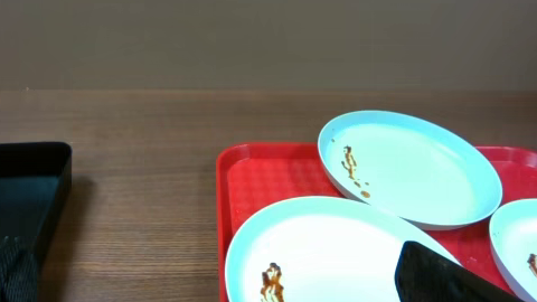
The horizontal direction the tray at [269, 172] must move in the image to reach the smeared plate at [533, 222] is right.
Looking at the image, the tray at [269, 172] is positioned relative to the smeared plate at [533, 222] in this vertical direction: up.
